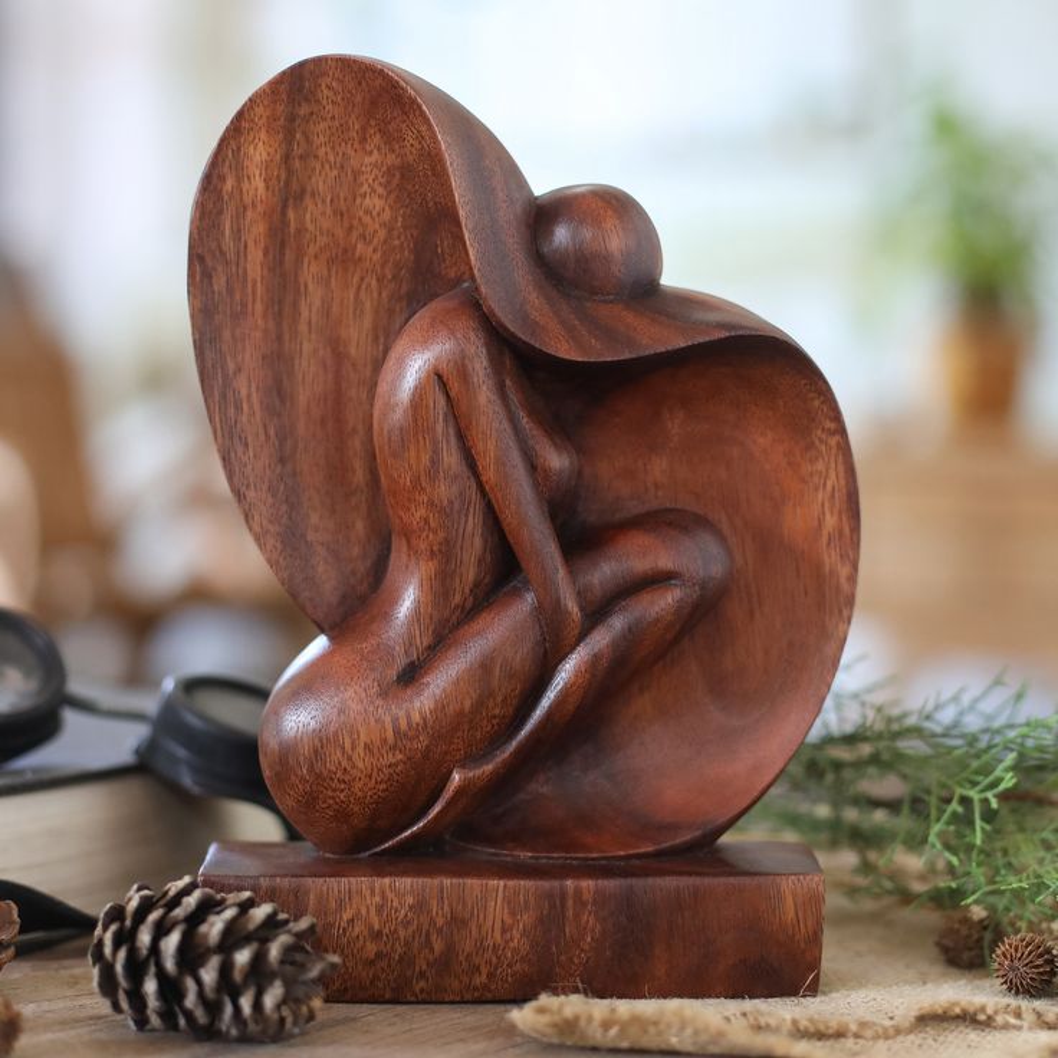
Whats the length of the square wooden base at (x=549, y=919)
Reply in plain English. 16.6 centimeters.
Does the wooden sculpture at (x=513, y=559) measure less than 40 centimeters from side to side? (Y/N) Y
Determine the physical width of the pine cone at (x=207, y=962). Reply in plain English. Approximately 3.6 centimeters.
